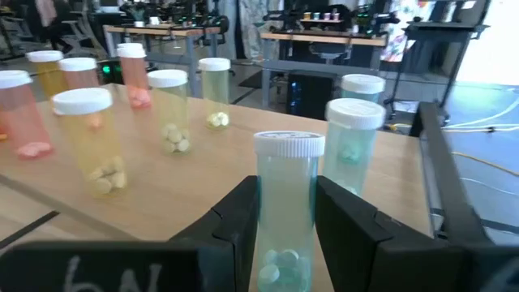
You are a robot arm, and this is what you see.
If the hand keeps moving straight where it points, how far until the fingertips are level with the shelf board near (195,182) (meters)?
0.057 m
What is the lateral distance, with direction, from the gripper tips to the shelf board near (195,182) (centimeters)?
left by 5.2 cm
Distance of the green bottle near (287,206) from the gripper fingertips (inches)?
0.5 in
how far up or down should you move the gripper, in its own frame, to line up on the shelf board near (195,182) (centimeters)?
down by 2.9 cm
